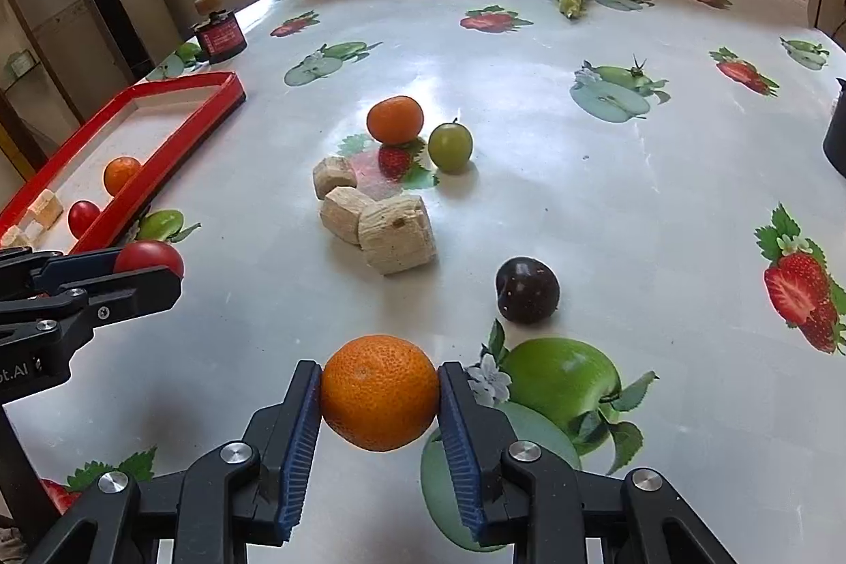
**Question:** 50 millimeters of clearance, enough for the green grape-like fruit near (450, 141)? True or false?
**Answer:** True.

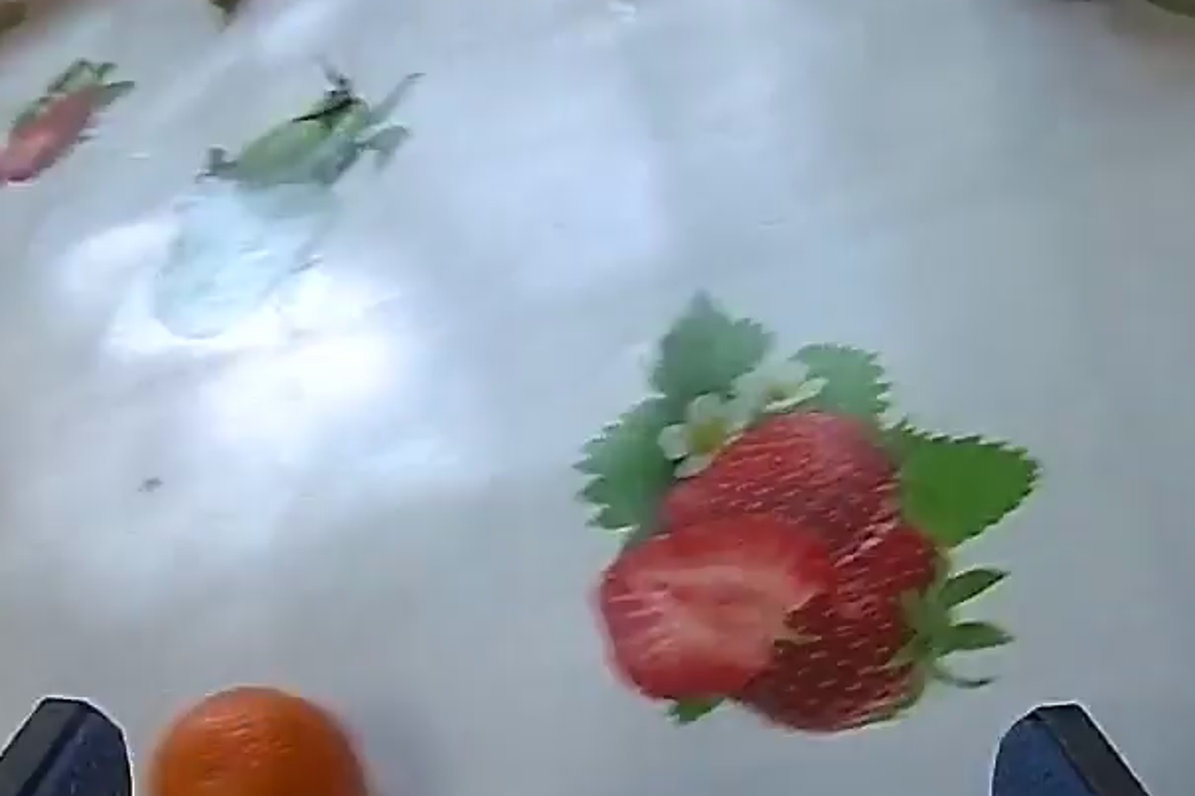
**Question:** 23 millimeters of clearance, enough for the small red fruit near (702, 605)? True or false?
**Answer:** False.

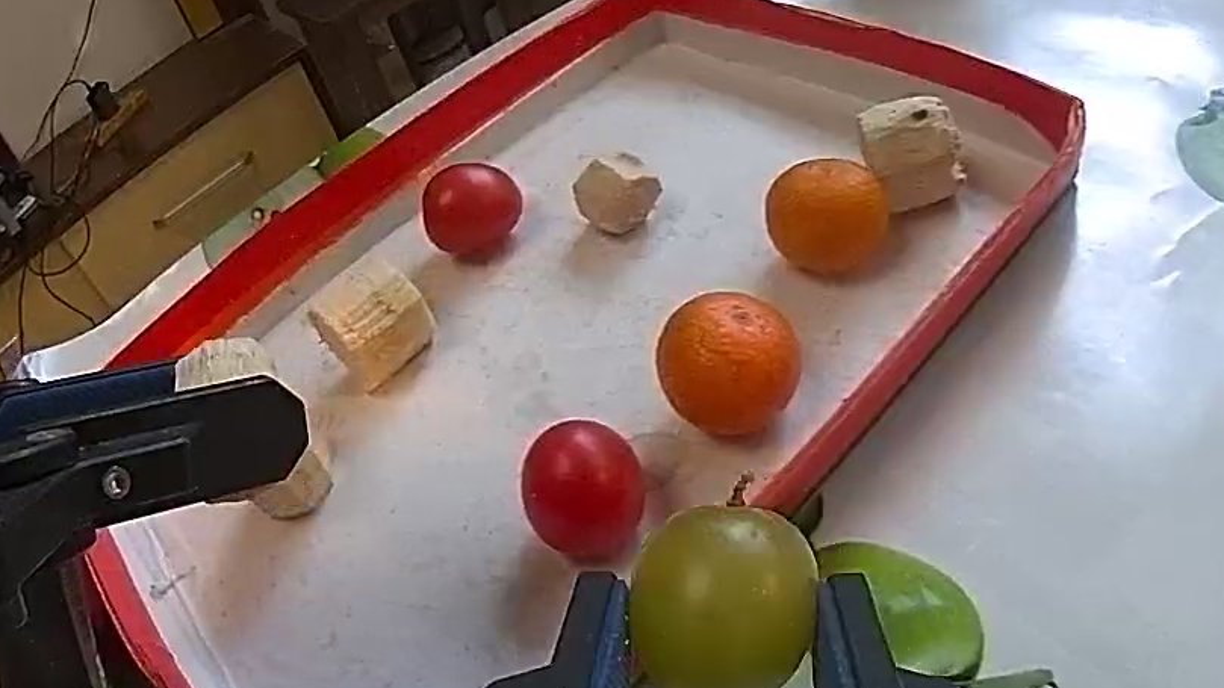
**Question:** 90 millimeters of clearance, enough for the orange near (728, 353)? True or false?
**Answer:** True.

